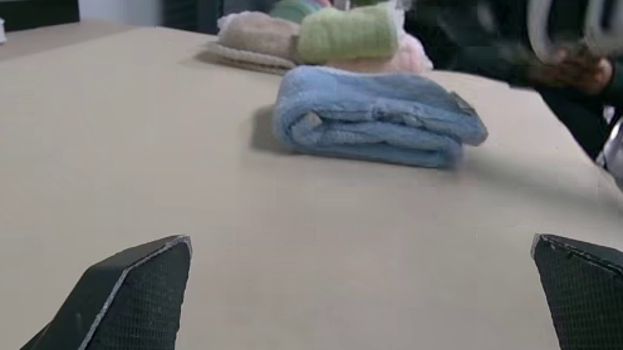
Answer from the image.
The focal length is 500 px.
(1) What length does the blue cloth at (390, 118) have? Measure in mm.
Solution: 157 mm
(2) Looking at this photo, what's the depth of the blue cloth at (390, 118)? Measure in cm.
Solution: 36.6 cm
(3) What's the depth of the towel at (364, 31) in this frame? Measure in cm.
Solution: 57.4 cm
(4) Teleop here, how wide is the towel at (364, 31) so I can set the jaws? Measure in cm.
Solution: 5.7 cm
